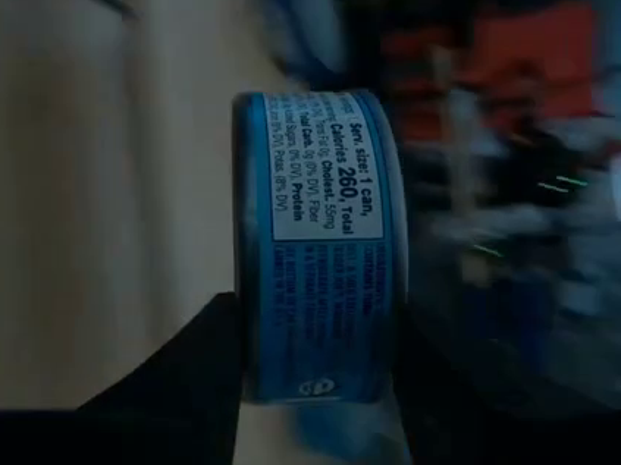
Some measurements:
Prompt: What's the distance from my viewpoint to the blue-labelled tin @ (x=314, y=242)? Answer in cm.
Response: 9.3 cm

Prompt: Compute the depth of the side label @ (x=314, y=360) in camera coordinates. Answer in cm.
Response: 9.7 cm

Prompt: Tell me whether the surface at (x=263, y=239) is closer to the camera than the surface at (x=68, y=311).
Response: yes

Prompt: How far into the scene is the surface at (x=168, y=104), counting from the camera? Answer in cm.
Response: 45.5 cm

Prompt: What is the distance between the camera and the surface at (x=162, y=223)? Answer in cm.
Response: 42.8 cm

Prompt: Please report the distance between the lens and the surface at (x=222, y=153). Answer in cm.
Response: 53.3 cm

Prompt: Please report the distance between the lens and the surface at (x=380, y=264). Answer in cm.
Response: 9.5 cm

